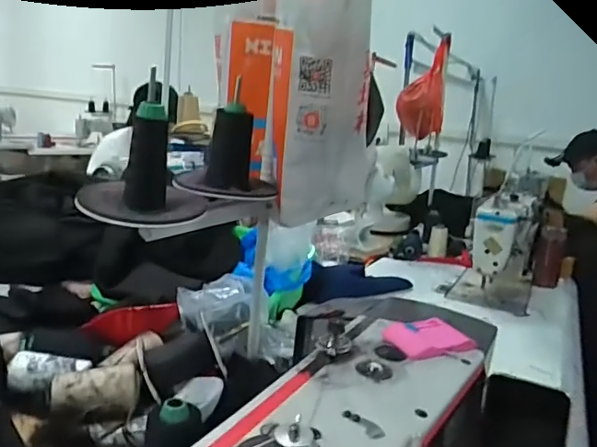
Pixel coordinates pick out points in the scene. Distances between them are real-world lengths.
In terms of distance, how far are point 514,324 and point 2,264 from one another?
1.075 meters

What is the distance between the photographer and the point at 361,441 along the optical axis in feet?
0.996

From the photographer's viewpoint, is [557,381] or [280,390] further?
[557,381]

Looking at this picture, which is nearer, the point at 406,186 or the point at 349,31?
the point at 349,31

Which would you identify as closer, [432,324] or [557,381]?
[432,324]

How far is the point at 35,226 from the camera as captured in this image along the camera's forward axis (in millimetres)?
1031

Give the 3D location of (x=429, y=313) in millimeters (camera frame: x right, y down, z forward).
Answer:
(130, 89, 511)

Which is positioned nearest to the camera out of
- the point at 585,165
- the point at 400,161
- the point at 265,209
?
the point at 265,209

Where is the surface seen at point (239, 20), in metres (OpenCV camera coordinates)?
(-0.078, -0.266, 0.676)

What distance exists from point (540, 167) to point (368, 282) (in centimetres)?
150.4

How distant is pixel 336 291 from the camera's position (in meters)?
1.224

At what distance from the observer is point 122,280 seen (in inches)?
36.93

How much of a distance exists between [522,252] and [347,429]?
3.469ft

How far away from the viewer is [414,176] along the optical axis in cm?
176.0

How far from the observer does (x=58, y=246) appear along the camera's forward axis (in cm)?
106.0

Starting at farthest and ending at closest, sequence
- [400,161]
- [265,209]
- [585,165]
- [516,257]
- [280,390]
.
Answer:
1. [585,165]
2. [400,161]
3. [516,257]
4. [265,209]
5. [280,390]

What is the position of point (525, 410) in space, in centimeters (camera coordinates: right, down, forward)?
(21.5, 17.7, 48.8)

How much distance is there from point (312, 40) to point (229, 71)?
17.6 cm

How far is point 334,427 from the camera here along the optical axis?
310 mm

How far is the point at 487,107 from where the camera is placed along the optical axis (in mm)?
2647

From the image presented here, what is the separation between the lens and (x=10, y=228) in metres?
1.008

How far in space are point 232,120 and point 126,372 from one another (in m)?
0.352

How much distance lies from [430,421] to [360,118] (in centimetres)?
36.1
